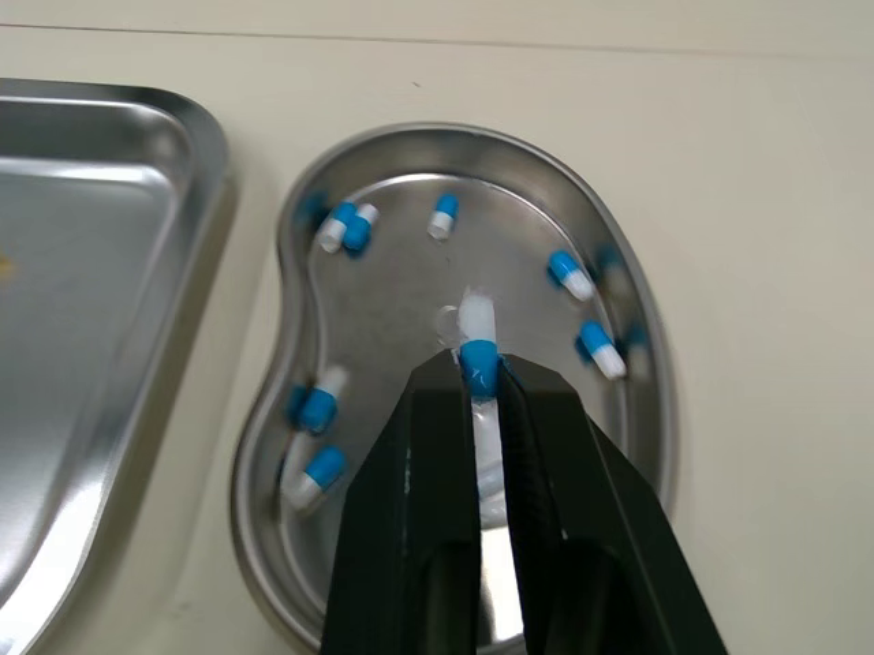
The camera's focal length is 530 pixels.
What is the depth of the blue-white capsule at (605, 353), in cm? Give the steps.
True span ≈ 2.0 cm
Opposite edges: (583, 325), (621, 375)
Span in pixels = √((621 - 583)² + (375 - 325)²) = 63 px
Depth = focal length × true span / span in pixels = 530 × 2.0 / 63 = 16.8 cm
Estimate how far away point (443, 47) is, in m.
0.27
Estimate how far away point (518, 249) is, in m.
0.20
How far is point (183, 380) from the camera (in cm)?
16.5
